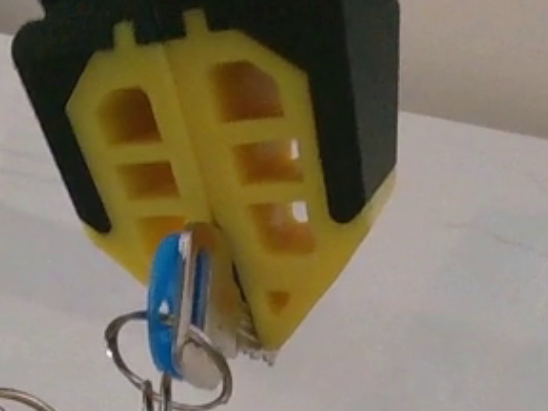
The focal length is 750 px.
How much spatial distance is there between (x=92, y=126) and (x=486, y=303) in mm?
403

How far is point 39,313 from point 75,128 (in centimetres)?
24.9

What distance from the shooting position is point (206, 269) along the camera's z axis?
116 millimetres

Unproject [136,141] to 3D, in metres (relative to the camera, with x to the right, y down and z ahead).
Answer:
(-0.022, -0.010, 0.120)

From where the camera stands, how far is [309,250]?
124mm

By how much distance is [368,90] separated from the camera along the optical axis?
11.4 centimetres

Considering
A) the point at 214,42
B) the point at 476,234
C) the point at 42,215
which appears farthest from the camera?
the point at 476,234

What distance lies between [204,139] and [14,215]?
316 millimetres

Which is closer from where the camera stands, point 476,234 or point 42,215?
point 42,215

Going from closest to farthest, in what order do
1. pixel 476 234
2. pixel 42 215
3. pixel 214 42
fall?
1. pixel 214 42
2. pixel 42 215
3. pixel 476 234

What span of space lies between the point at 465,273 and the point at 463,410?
0.428ft

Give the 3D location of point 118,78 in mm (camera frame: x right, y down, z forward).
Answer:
(-24, -19, 113)

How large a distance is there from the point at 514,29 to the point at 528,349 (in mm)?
399

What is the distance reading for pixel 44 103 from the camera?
11.8 cm

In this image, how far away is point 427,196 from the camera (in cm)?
57.8

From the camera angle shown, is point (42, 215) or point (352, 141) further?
point (42, 215)

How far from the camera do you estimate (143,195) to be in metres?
0.125

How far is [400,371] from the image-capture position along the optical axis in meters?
0.398

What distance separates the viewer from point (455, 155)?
65.9 cm

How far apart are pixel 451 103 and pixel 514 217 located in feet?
0.745

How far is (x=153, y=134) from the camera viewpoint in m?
0.121

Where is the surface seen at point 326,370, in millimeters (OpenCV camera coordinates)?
(26, 83, 380)
